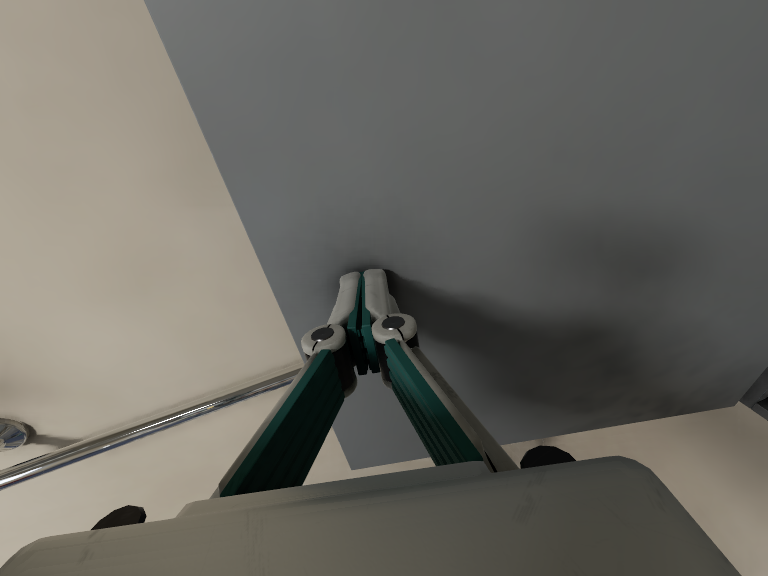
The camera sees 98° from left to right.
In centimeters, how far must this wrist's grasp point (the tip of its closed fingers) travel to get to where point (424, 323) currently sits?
5.3

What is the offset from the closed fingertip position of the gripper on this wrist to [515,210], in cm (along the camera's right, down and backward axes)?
(7.6, -4.7, 0.4)

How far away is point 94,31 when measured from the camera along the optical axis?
0.731 ft

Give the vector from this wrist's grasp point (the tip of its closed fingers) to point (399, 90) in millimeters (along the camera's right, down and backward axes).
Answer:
(16, -87, 40)

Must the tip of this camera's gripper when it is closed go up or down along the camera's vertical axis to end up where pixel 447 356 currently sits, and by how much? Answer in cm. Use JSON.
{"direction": "down", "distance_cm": 3.9}

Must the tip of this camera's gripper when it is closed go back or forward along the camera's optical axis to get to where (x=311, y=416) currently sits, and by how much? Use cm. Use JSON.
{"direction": "back", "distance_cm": 7.0}

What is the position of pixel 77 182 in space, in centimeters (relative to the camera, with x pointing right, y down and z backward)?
(-24.2, -8.3, -26.3)

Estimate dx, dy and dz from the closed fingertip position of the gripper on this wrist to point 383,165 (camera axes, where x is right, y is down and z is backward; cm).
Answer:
(0.9, -6.3, 2.3)

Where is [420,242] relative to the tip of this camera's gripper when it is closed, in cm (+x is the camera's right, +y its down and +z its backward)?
(2.9, -3.2, -0.2)

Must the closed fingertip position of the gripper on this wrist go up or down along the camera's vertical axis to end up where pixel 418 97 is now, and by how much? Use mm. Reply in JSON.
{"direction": "up", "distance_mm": 85}

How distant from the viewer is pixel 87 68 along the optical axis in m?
0.231

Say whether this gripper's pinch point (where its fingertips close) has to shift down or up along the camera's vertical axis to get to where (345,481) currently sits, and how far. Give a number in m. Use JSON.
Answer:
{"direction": "down", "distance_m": 0.026}

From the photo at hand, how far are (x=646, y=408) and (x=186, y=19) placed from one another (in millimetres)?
403

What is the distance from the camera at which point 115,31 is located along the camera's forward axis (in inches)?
8.90

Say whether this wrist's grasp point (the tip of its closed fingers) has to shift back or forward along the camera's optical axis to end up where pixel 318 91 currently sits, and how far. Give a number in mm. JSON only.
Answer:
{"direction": "back", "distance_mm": 42}

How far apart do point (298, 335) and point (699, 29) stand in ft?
0.759

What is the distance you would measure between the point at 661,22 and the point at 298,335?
0.722 ft

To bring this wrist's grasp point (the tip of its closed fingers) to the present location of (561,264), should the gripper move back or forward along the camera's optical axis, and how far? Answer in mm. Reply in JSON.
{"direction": "forward", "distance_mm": 19}

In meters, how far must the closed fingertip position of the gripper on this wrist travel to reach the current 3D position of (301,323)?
0.050

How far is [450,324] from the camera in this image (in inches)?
8.32
